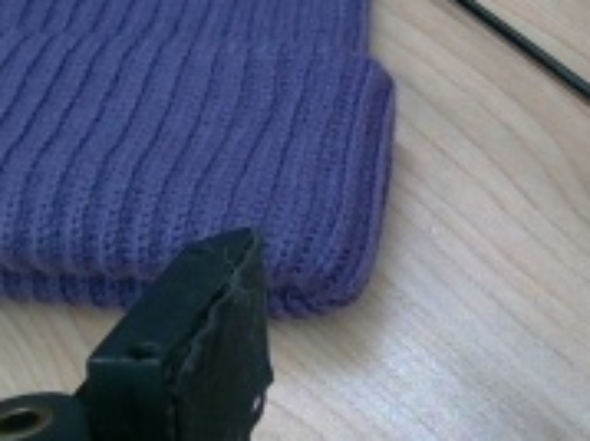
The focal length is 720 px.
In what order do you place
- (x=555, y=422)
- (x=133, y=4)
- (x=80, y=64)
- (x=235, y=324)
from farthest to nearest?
(x=133, y=4), (x=80, y=64), (x=555, y=422), (x=235, y=324)

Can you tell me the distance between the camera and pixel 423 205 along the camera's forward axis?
17.2 cm

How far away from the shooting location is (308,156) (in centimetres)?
16.0

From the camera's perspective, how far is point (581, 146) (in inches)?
6.84

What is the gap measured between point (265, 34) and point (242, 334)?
11.7cm

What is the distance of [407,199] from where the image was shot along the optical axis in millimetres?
174

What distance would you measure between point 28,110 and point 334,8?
0.08 m

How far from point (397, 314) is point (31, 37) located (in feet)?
0.38

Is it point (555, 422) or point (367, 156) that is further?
point (367, 156)

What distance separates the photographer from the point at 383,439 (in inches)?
5.74

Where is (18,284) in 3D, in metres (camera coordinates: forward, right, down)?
(0.172, -0.061, 0.014)

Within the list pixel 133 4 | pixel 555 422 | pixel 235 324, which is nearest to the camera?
pixel 235 324

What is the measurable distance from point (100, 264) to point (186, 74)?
2.02 inches

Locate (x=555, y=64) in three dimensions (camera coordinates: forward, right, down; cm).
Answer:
(18.4, 7.0, -4.2)

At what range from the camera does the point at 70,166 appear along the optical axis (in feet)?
0.55

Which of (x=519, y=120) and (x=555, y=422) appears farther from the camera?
(x=519, y=120)

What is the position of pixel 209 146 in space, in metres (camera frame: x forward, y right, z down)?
(0.165, -0.018, -0.016)

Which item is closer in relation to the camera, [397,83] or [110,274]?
[110,274]

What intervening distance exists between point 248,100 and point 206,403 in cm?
10.5

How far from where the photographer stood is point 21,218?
0.530 ft

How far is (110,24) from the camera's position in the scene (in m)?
0.20

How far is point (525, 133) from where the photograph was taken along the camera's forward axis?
0.18 metres
